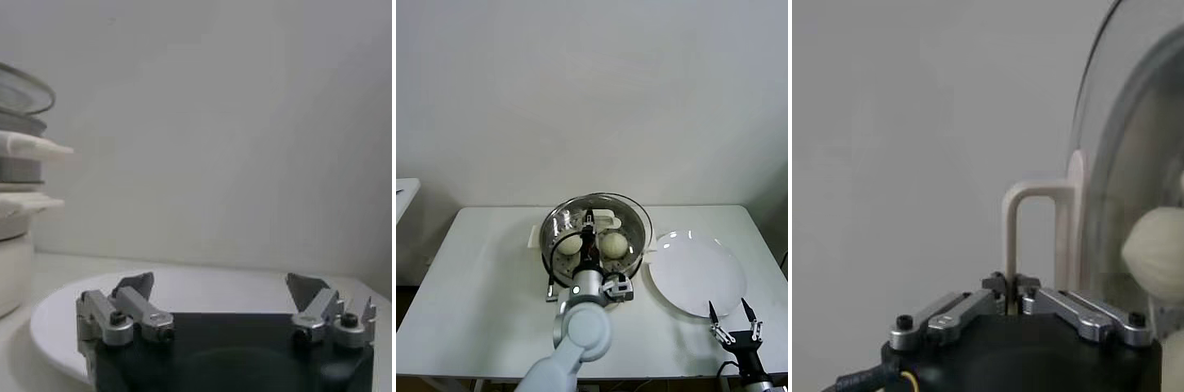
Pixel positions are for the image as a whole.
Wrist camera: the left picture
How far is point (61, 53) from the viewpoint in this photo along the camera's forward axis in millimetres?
685

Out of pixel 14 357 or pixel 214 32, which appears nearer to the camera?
pixel 14 357

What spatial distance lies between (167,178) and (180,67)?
0.21 m

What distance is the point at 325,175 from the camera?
0.69 metres

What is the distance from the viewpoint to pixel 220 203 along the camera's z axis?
0.69 meters

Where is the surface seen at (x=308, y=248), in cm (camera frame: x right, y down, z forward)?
(22.5, 10.5, 69.9)

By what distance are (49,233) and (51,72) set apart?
0.31 meters

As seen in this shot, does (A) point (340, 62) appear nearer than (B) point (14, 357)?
No

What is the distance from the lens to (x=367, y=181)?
0.69 metres

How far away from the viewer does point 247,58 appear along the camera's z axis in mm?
674

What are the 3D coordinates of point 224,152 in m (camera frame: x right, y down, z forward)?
(0.055, -0.084, 0.687)

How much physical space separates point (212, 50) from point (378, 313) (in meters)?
0.53

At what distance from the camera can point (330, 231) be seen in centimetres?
69.6

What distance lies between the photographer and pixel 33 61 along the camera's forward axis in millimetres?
688

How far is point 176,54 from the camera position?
67.8cm

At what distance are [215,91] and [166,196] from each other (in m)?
0.22
